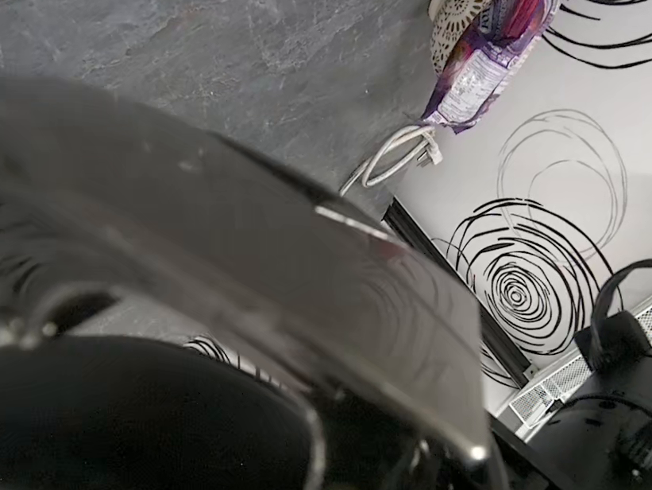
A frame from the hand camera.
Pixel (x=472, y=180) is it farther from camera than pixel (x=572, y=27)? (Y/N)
Y
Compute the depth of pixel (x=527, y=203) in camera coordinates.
Maybe 66.6 cm.
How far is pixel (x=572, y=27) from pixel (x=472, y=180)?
Just about 19.9 cm.
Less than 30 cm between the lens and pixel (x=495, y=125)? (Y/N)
N
